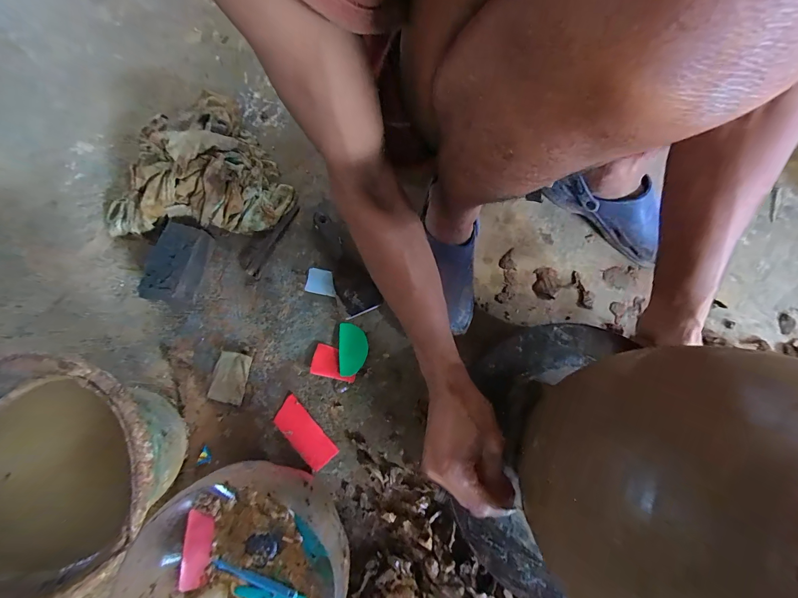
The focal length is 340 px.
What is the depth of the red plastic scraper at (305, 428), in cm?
51.7
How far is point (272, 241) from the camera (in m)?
0.58
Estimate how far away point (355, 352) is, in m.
0.54
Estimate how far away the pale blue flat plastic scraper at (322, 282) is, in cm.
55.9
